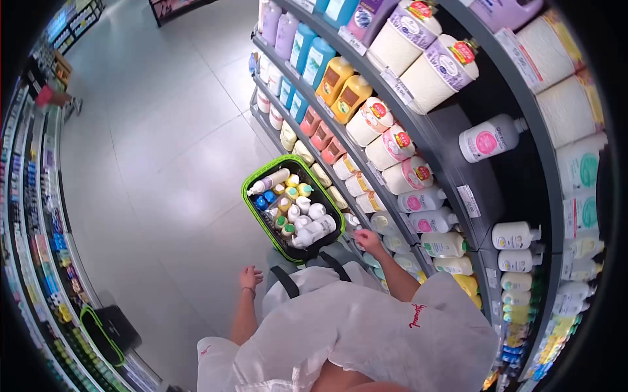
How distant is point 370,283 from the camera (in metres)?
0.49

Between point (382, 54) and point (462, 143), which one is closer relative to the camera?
point (382, 54)

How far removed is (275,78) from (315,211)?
0.72 m

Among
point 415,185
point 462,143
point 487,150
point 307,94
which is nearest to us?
point 487,150

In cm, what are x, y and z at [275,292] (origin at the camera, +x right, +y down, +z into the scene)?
(-8.2, 27.7, 51.6)

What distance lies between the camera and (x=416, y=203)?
632 millimetres

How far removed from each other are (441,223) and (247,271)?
0.69m

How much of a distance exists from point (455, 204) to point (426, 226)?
22.6cm

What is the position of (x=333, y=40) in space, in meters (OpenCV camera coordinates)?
(0.079, -0.434, 0.439)

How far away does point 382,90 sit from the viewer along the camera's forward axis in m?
0.43

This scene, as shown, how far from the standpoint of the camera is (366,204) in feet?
3.22

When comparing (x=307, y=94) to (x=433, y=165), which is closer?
(x=433, y=165)

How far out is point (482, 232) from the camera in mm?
399

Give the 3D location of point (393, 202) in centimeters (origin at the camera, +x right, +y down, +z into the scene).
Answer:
(33.5, 3.0, 71.6)

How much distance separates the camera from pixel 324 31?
43.3 centimetres

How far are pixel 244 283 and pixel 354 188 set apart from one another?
68.5 cm

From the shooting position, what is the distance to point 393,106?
0.44 meters

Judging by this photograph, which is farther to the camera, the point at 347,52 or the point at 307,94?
the point at 307,94

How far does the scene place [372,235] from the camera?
65.1cm

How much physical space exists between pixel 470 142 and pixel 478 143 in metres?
0.03

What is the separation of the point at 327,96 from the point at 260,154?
3.557 feet

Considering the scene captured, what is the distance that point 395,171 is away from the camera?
2.210 ft

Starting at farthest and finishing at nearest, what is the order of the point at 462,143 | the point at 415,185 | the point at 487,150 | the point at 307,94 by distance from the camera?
the point at 307,94
the point at 415,185
the point at 462,143
the point at 487,150
